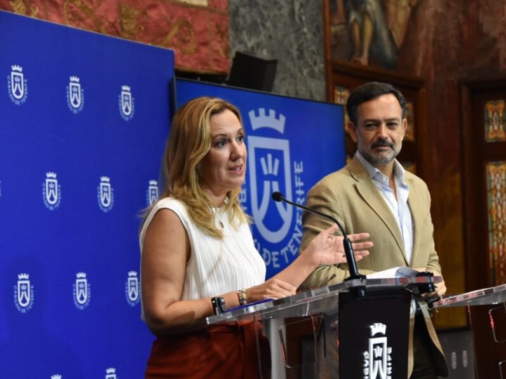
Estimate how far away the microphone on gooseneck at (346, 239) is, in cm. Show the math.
Opposite edges: (278, 191), (358, 279)
True size ≈ 28.4 cm
Size in pixels = √((358 − 278)² + (279 − 191)²) = 119 px
Focal length ≈ 1580 px
Distance = focal length × true size / size in pixels = 1580 × 28.4 / 119 = 377.1 cm
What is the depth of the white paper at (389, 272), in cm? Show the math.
Opposite edges: (366, 275), (418, 271)
True size ≈ 13.4 cm
Size in pixels = √((418 − 366)² + (275 − 271)²) = 52 px
Distance = focal length × true size / size in pixels = 1580 × 13.4 / 52 = 407.2 cm
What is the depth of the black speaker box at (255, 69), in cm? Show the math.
Opposite edges: (230, 67), (275, 77)
True size ≈ 27.5 cm
Size in pixels = √((275 − 230)² + (77 − 67)²) = 46 px
Distance = focal length × true size / size in pixels = 1580 × 27.5 / 46 = 944.6 cm
